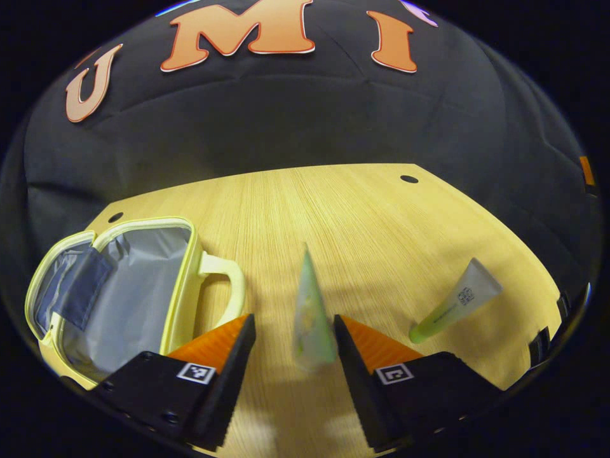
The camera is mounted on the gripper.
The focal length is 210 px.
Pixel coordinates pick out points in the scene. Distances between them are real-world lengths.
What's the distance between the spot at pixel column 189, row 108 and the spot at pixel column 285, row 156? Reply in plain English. Measured point to point, the spot at pixel column 189, row 108 and the spot at pixel column 285, row 156 are 31.3 centimetres apart.
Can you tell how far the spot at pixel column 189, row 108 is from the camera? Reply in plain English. From the lens, the spot at pixel column 189, row 108 is about 35.8 centimetres away.
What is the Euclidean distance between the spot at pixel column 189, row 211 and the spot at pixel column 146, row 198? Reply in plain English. The vector from the spot at pixel column 189, row 211 to the spot at pixel column 146, row 198 has a length of 23.8 centimetres.
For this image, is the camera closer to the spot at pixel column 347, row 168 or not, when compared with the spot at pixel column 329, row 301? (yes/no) No
